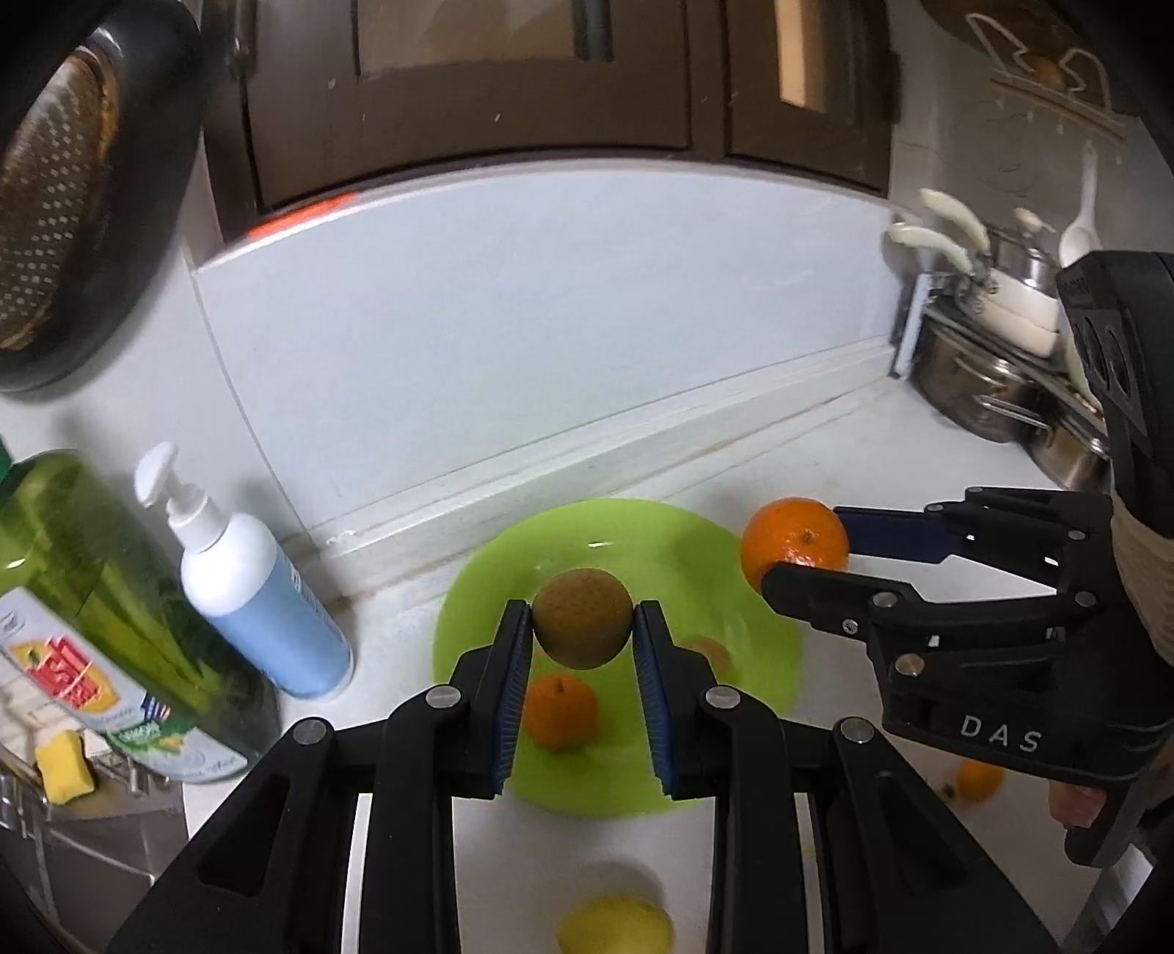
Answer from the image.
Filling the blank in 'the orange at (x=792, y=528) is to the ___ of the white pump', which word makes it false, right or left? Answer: left
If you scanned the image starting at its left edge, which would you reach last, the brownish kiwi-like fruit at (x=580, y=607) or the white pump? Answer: the brownish kiwi-like fruit
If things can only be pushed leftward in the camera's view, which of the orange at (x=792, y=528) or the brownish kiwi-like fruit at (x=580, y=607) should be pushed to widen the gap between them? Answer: the brownish kiwi-like fruit
